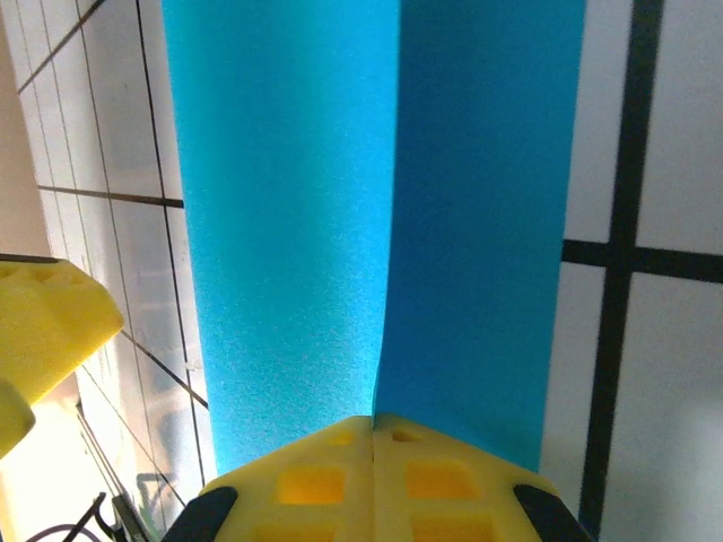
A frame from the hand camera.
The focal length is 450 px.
1. how far is it the point at (120, 149) to the point at (523, 145)
Answer in cm.
Roughly 24 centimeters in a straight line.
2. I'd like to know the distance between the point at (562, 297) and the point at (434, 171). Answer in cm.
About 3 centimeters apart.
3. I want to know how far the point at (478, 473) is from the camera. Answer in cm.
I'd say 7 centimeters.
4. The point at (120, 149) or the point at (338, 405), which one's closer?
I'd say the point at (338, 405).
